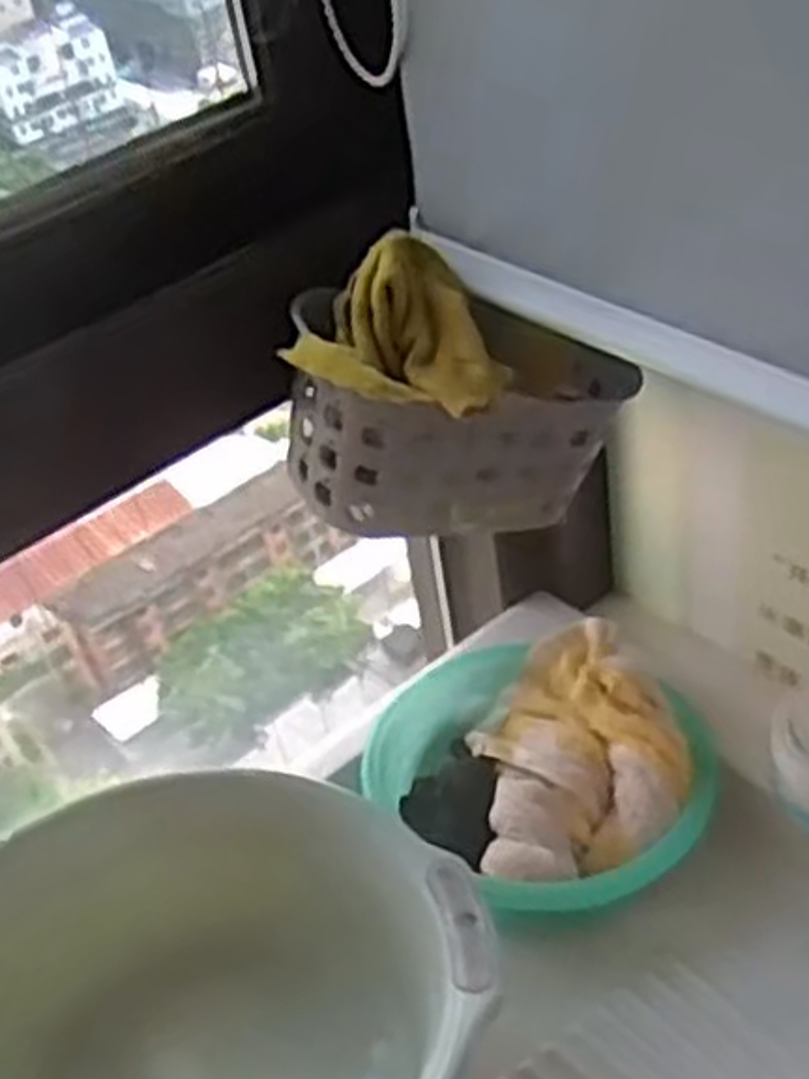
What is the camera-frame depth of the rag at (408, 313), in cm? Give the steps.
Opposite edges: (348, 280), (489, 406)
Real size across the view ≈ 9.7 cm
Size in the image = sqrt((489 - 348)^2 + (406 - 280)^2) = 189 px
Focal length ≈ 1270 px
Distance from the camera = focal length * real size / size in the image = 1270 * 9.7 / 189 = 65.2 cm
